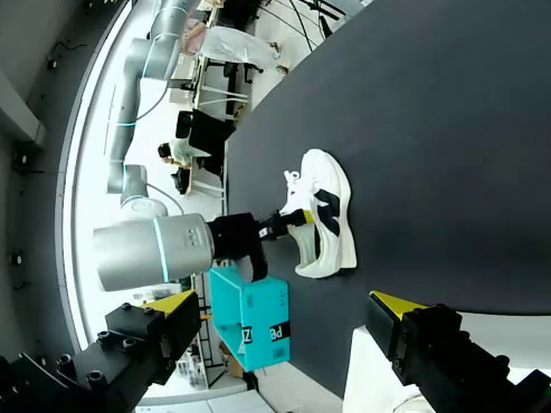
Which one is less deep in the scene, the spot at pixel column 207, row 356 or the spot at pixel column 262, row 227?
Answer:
The spot at pixel column 262, row 227
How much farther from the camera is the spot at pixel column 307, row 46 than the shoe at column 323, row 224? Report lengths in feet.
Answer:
4.8 feet
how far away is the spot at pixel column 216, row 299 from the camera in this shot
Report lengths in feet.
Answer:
3.2 feet
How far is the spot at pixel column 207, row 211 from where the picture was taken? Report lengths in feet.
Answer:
11.5 feet
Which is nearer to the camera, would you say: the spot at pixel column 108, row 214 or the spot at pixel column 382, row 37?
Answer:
The spot at pixel column 382, row 37
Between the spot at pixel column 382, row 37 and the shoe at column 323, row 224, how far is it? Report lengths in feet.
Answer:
1.4 feet
